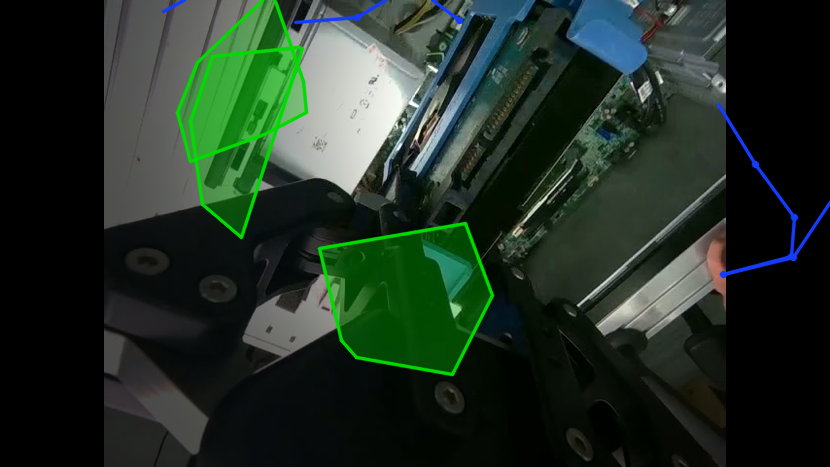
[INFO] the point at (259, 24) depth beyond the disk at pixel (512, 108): 28.2 cm.
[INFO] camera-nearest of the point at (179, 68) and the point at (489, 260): The point at (489, 260).
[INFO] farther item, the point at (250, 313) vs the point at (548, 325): The point at (548, 325).
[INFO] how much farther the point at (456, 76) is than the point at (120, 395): 8.7 cm.
